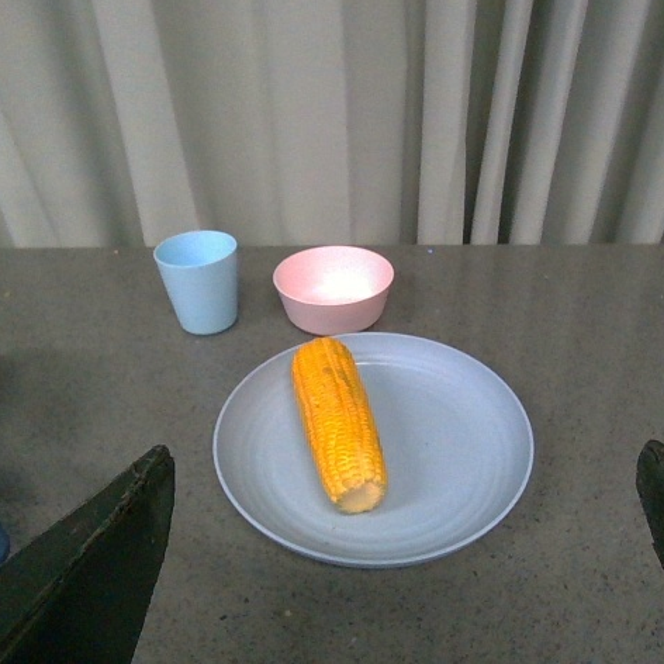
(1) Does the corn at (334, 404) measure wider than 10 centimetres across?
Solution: No
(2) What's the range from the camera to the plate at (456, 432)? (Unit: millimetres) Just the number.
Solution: 420
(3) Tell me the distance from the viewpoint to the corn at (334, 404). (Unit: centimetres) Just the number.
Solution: 38.2
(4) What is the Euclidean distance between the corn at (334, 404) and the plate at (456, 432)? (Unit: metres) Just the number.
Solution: 0.101
